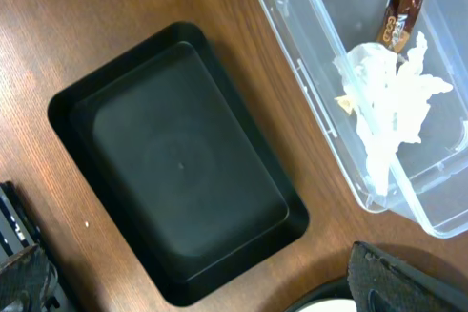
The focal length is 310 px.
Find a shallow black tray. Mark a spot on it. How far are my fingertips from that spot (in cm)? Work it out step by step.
Where the fingertips would meet: at (198, 261), depth ~ 9.5 cm
Shallow black tray: at (152, 122), depth ~ 36.4 cm
Ahead = object depth - fingertip depth = 36.4 - 9.5 = 26.9 cm
Right of the fingertips ~ -5.6 cm
Down from the fingertips ~ -6.8 cm
Distance = sqrt(ahead**2 + right**2 + down**2) = sqrt(26.9**2 + (-5.6)**2 + (-6.8)**2) = 28.3 cm
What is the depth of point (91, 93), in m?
0.354
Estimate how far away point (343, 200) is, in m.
0.387
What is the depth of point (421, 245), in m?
0.397
